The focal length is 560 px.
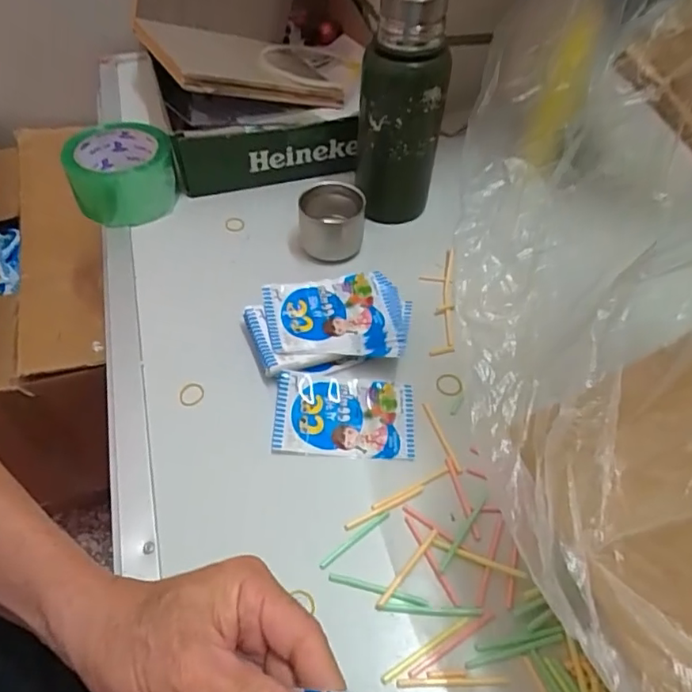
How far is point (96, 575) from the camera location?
26.6 centimetres

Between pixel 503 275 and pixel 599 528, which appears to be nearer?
pixel 599 528

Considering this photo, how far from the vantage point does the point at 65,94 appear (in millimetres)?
836

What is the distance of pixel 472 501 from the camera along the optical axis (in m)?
0.38

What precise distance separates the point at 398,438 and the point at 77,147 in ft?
1.39

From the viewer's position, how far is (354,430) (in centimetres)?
41.6

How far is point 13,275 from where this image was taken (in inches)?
30.11

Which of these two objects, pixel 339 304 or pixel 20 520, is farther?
pixel 339 304

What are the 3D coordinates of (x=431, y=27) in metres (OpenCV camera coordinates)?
(0.065, -0.244, 0.448)

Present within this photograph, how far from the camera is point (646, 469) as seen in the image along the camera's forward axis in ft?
0.81

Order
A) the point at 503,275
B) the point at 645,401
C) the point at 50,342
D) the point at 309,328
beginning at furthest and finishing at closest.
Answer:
the point at 50,342
the point at 309,328
the point at 503,275
the point at 645,401

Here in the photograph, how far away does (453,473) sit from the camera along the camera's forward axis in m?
0.40

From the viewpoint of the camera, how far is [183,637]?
0.752 feet

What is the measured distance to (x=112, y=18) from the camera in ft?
2.34

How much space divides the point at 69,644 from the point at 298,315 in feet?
0.94

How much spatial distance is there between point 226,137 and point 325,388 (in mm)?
282

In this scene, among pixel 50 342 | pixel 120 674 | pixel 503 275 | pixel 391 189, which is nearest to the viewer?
pixel 120 674

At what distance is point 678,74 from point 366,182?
31.6 cm

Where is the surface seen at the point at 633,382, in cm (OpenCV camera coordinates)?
(13.1, 1.7, 26.7)

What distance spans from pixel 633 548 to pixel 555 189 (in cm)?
16.9

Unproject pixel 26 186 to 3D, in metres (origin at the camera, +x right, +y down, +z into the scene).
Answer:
(-0.533, -0.266, 0.909)

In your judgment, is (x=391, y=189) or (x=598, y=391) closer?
(x=598, y=391)

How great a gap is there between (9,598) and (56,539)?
0.109 ft
